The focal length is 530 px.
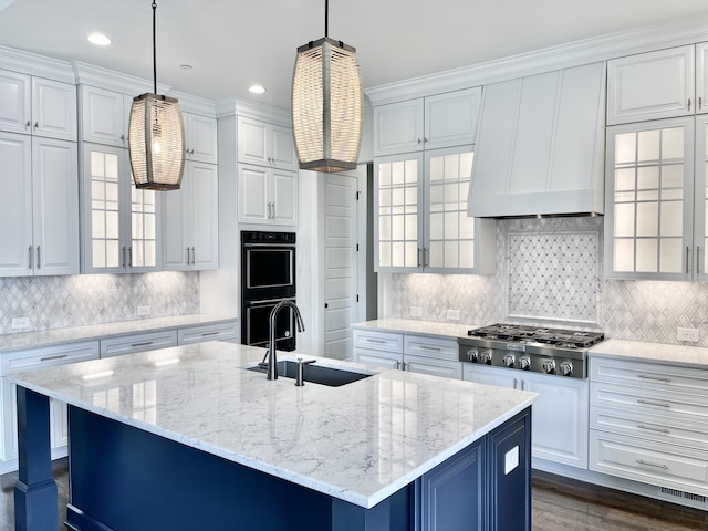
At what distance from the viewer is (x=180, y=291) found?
5.26 metres

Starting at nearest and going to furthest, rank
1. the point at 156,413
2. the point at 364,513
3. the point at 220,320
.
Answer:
the point at 364,513
the point at 156,413
the point at 220,320

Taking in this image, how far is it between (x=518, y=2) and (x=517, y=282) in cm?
215

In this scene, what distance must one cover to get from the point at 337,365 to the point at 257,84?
285cm

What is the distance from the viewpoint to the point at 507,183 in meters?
4.01

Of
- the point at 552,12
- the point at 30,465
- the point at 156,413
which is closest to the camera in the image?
the point at 156,413

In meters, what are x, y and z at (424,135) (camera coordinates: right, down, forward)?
(0.60, -1.11, 4.57)

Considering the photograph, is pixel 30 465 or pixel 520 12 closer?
pixel 30 465

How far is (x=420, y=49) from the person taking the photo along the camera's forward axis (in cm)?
385

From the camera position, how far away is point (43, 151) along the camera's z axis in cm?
398

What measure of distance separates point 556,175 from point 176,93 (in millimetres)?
3327

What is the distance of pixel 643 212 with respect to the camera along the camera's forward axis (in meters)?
3.57

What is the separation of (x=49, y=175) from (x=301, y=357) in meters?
2.58

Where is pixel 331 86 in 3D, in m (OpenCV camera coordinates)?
(-0.08, -0.61, 1.81)

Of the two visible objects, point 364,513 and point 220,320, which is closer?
point 364,513

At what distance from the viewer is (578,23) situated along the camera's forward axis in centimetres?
340

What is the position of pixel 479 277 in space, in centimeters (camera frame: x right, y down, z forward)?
(108, 10, 459)

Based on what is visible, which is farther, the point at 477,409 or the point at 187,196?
the point at 187,196

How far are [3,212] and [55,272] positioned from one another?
1.80 ft

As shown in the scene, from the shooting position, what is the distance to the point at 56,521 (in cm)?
275

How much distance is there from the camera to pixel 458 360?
4059 mm

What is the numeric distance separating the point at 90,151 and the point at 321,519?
3564 mm

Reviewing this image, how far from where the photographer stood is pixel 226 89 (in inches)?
187
